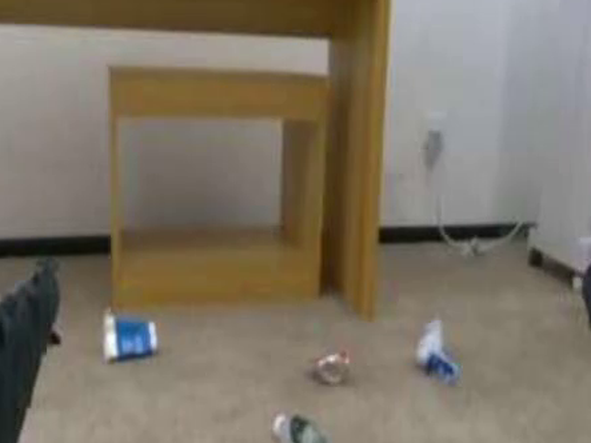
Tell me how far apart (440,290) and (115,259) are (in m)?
0.961

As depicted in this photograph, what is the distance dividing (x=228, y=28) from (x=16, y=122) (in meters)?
0.713

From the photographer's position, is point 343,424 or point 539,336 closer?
point 343,424

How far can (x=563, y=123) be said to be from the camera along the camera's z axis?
2109 mm

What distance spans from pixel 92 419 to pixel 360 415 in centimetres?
51.9

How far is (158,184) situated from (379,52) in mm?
855

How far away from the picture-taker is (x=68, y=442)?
43.50 inches

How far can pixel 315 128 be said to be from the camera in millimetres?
1781

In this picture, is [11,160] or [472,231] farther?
[472,231]

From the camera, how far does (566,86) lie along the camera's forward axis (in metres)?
2.089

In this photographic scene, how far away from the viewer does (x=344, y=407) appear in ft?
4.212

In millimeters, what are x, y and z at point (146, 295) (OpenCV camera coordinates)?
(-404, 151, 1698)

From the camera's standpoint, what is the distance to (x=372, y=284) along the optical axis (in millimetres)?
1721

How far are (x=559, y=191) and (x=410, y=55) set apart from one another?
627 millimetres

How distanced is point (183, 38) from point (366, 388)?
1162 mm

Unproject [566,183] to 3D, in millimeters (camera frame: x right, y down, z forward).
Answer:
(866, -88, 2098)

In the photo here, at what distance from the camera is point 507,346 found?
5.286ft

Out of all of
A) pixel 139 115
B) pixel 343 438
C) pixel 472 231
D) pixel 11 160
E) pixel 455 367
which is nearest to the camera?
pixel 343 438

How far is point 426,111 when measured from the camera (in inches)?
94.41

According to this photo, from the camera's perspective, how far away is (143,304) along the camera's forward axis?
5.569ft

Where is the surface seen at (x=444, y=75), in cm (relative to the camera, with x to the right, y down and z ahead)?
(54.1, -39.6, 240.0)

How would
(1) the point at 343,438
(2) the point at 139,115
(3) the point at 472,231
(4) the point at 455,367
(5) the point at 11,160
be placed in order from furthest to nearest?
(3) the point at 472,231 > (5) the point at 11,160 > (2) the point at 139,115 > (4) the point at 455,367 > (1) the point at 343,438

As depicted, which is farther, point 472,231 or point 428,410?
point 472,231
